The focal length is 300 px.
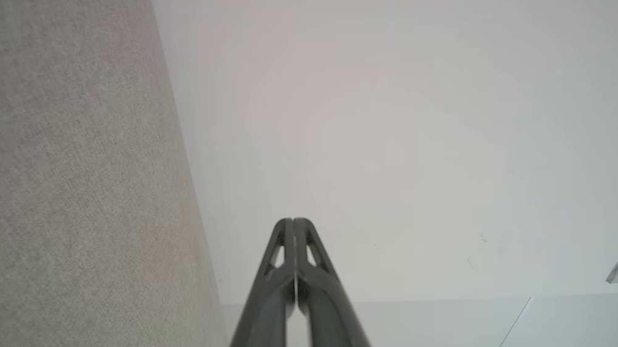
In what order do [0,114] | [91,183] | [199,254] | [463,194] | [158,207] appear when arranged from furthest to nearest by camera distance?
[463,194] → [199,254] → [158,207] → [91,183] → [0,114]

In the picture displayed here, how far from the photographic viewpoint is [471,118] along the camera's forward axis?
0.542 meters

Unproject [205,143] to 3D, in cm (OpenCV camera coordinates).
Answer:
(-20.2, -5.9, 58.9)

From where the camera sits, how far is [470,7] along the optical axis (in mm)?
448

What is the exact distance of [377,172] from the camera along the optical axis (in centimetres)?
61.2

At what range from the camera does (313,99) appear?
54.5 cm

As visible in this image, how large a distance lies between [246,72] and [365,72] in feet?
0.667

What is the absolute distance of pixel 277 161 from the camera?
612 millimetres

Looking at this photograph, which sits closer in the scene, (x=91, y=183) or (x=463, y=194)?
(x=91, y=183)

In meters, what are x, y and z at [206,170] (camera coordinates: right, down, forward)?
(-0.212, -0.007, 0.619)

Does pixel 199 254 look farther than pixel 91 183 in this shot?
Yes

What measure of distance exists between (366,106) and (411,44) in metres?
0.120

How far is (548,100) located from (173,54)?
63.5 centimetres

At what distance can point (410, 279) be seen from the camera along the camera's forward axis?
0.748 meters

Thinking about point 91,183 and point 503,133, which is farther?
point 503,133

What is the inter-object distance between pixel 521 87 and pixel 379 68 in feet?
0.767

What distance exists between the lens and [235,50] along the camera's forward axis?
0.504 meters

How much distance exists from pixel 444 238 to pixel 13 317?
715mm

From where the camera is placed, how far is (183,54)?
0.501 meters

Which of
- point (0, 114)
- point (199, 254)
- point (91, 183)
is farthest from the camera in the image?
point (199, 254)

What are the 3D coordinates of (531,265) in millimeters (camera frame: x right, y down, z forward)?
(522, 217, 710)

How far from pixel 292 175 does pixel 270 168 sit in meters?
0.047

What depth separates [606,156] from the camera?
56.6 cm
